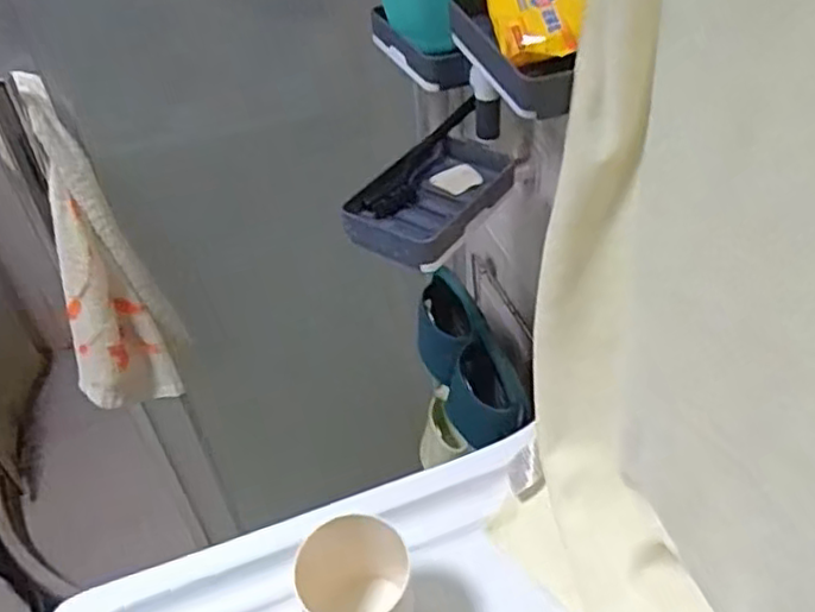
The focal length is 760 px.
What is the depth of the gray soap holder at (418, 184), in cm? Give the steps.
Opposite edges: (369, 251), (491, 147)
Physical span: about 12.7 cm
Span in the image = sqrt((491 - 369)^2 + (251 - 147)^2) = 160 px
Distance = focal length * physical span / span in the image = 760 * 12.7 / 160 = 60.3 cm
